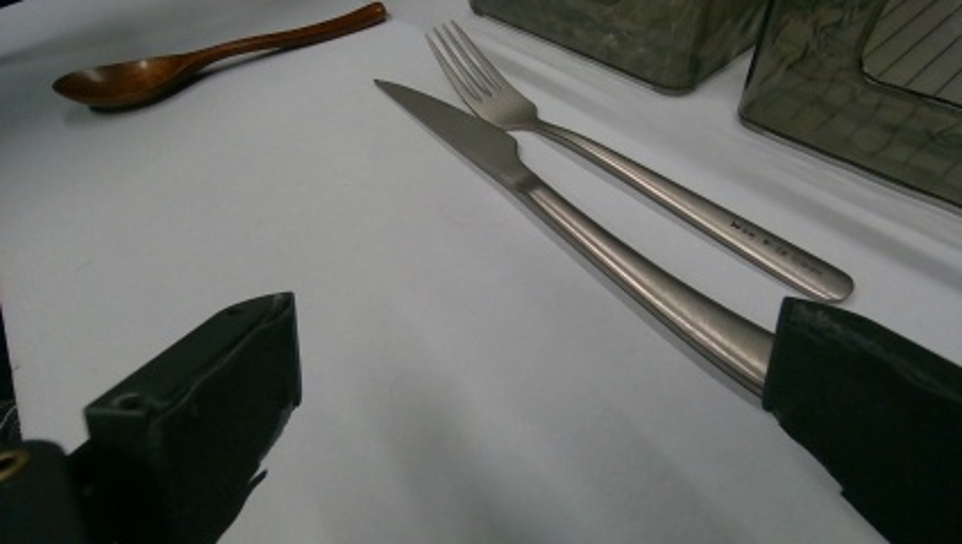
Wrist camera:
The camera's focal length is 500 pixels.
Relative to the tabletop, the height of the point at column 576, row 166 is 0 mm.
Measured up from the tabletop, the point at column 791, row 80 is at 21 mm.
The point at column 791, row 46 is 31 mm above the tabletop.
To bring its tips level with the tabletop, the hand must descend 36 mm.
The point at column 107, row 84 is 15 mm above the tabletop.
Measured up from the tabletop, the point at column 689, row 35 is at 23 mm.
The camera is 129 mm above the tabletop.
